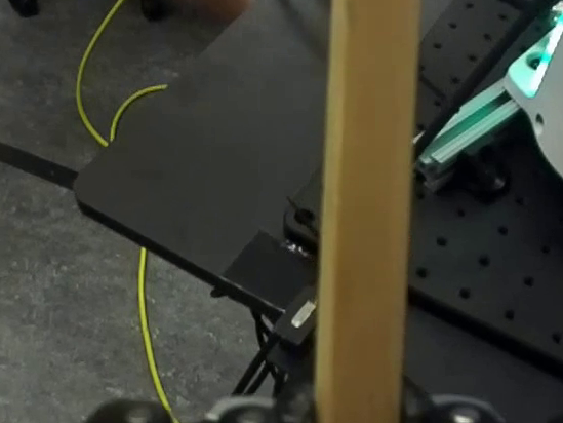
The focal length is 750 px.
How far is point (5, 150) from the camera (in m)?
1.59
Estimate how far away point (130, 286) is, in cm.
138.9
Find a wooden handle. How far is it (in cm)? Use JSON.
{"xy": [374, 67], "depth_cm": 13.4}
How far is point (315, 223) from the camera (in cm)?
45.3
